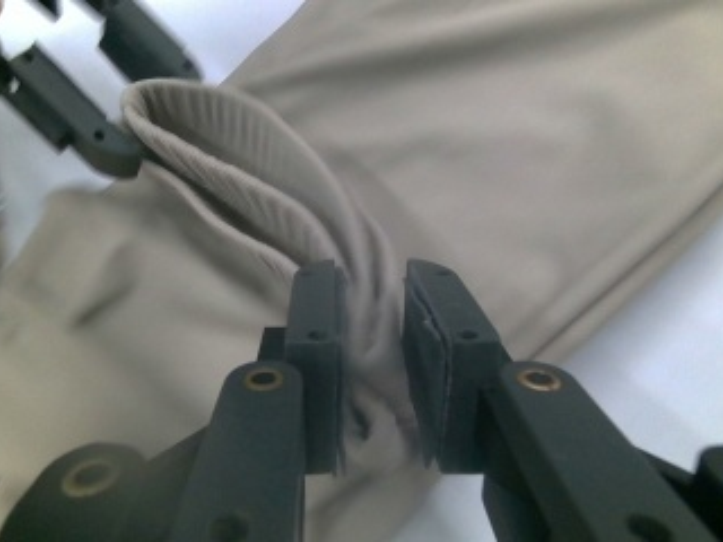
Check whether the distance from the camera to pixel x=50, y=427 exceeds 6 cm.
yes

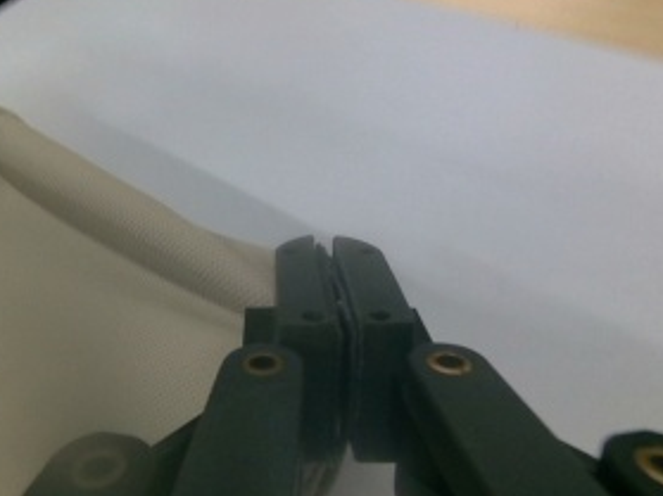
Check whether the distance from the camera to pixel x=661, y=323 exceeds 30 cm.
no

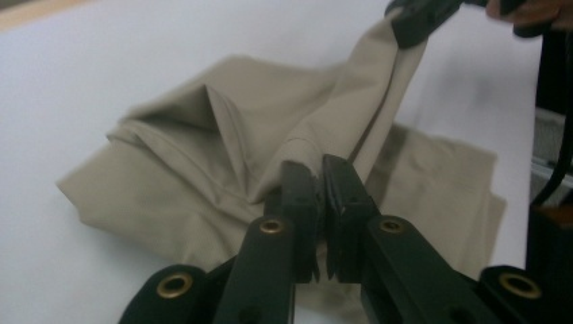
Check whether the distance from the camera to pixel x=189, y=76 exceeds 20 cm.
yes

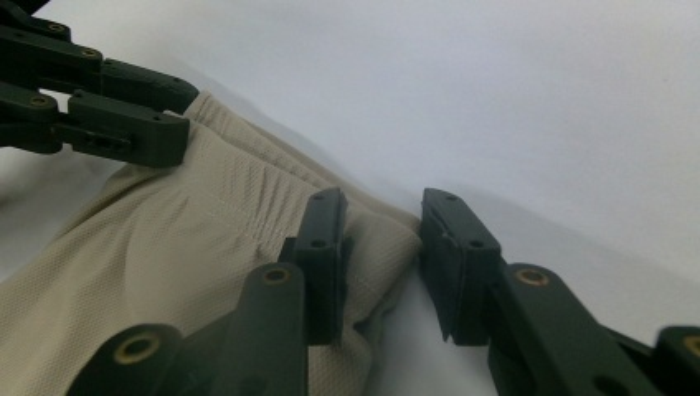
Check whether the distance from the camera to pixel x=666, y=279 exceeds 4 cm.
yes

